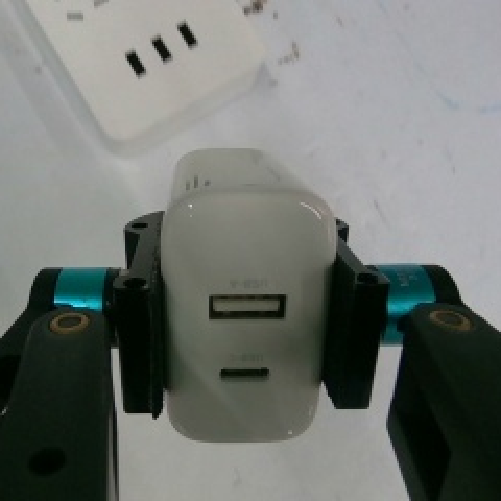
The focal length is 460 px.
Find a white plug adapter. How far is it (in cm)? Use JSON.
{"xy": [247, 234], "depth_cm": 8.4}
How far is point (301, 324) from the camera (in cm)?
8.9
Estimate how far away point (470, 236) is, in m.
0.243
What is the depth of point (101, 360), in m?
0.066
